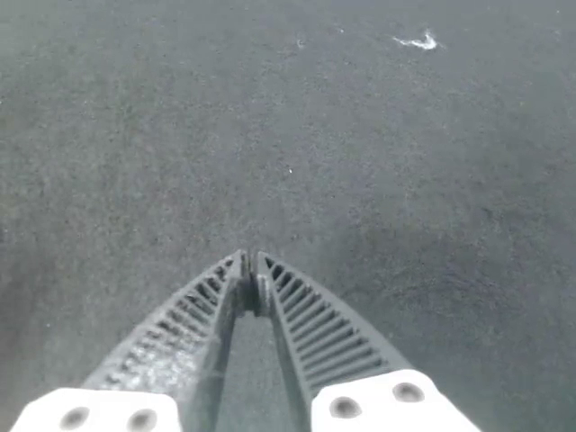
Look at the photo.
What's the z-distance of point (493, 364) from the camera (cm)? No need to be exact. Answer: 17 centimetres.
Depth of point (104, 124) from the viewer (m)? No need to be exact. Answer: 0.23 metres.
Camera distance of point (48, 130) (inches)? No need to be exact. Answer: 9 inches.
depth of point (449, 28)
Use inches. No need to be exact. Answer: 9 inches.
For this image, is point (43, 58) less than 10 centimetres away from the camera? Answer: No.
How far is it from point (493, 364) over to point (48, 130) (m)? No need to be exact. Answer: 0.25 metres.
